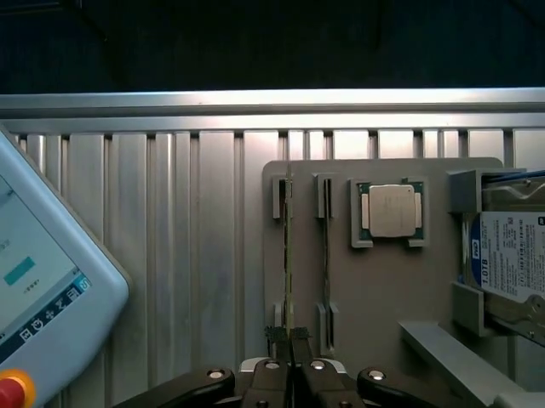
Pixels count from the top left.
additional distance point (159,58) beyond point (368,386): 1082 mm
